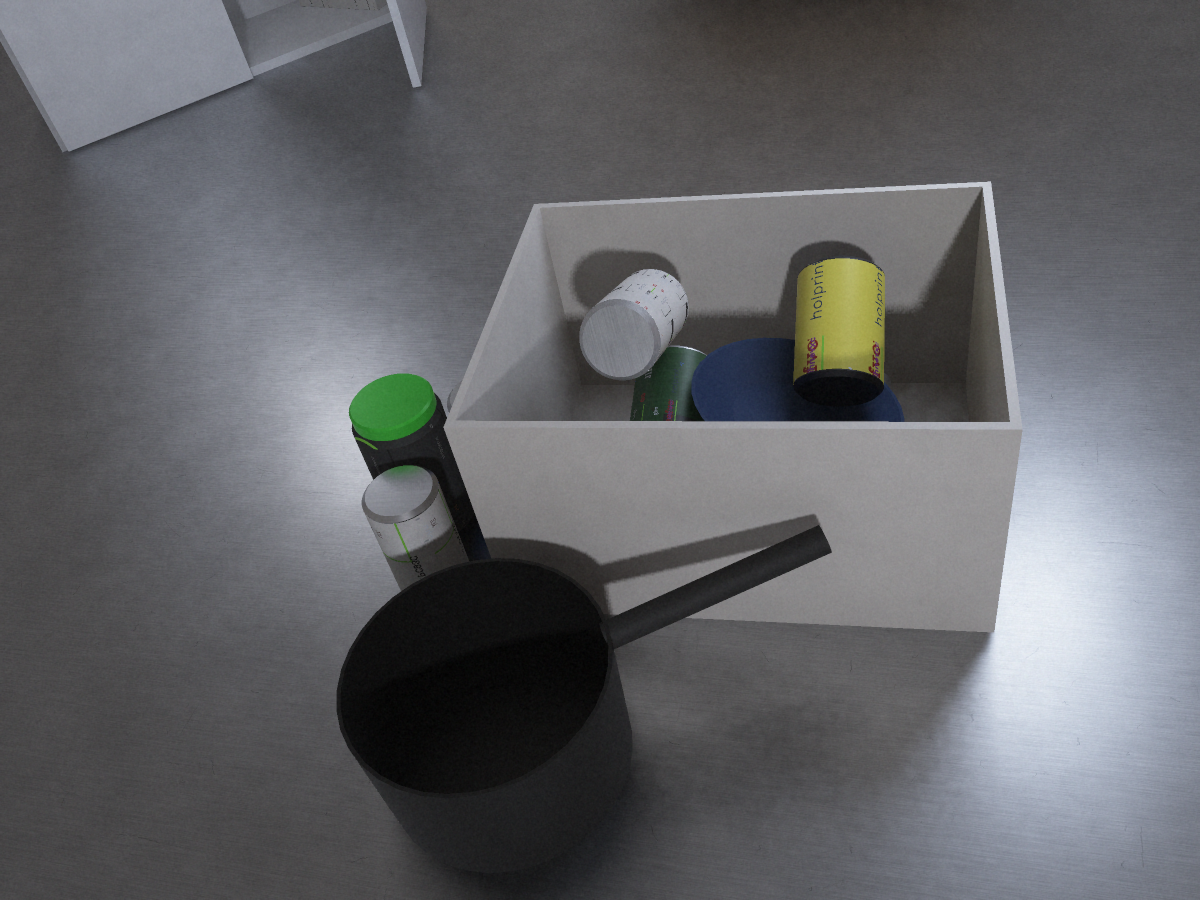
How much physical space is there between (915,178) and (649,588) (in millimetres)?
712

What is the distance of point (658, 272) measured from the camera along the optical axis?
3.062ft

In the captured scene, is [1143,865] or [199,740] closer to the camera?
[1143,865]

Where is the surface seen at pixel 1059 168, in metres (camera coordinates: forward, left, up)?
(1.288, -0.546, 0.335)

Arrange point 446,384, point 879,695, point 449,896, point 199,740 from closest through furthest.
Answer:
point 449,896 < point 879,695 < point 199,740 < point 446,384

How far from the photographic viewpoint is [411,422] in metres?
0.92

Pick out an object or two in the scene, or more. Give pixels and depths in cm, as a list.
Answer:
- can (412, 523): 88.4 cm

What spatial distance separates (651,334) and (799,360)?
5.53 inches

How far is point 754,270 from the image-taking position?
1.00 metres

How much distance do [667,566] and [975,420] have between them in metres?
0.31

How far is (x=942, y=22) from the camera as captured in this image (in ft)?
5.28

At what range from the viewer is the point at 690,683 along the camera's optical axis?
0.86 meters

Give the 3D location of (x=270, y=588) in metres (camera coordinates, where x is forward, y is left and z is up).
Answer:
(1.014, 0.308, -0.130)

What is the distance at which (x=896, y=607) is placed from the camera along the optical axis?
85.0 cm

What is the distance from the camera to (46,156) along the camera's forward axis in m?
1.81

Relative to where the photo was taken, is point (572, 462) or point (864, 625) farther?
point (864, 625)

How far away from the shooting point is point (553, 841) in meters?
0.76

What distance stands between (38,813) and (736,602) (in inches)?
23.28
